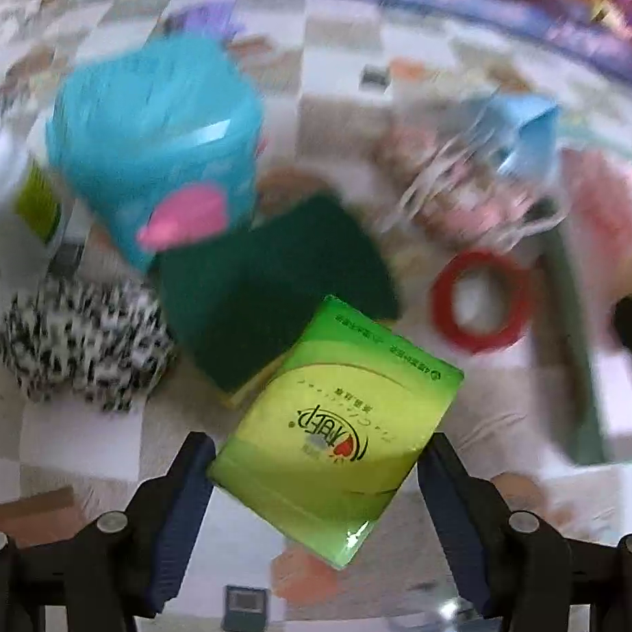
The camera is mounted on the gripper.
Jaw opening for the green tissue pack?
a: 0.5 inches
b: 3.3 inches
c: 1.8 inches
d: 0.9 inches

c

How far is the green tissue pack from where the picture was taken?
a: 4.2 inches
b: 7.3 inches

a

